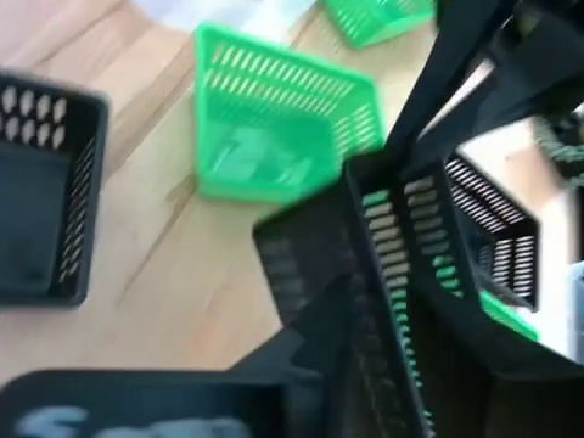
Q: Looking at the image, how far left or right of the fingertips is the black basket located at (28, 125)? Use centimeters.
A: 18.1 cm to the left
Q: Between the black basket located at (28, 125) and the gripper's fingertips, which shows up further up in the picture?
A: the black basket located at (28, 125)
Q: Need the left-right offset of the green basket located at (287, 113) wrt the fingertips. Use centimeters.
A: 5.7 cm to the left
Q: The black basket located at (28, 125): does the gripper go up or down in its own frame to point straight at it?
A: up
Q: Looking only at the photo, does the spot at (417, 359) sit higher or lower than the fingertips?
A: lower
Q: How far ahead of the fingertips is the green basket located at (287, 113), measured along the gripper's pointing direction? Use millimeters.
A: around 259 mm
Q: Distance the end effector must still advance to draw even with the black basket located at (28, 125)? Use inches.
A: around 4.8 in
